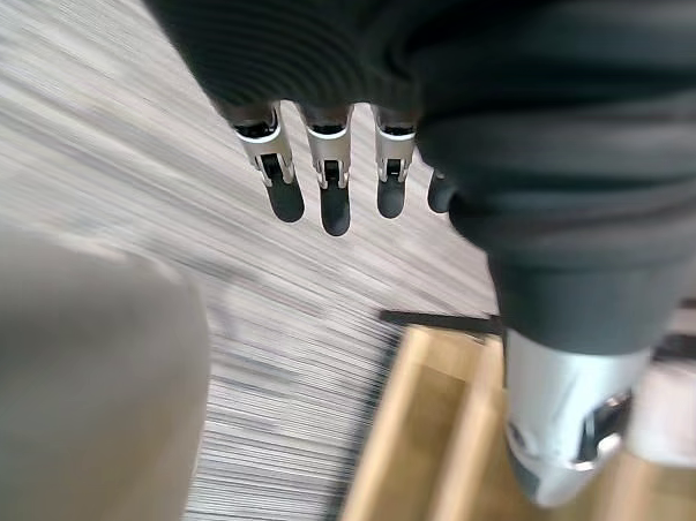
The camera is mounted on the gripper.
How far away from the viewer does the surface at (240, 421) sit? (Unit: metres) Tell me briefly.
Looks like 0.556 metres.
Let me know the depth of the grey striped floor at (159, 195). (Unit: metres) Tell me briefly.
About 0.526 metres from the camera.
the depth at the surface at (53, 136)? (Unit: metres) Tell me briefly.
It's about 0.479 metres away.
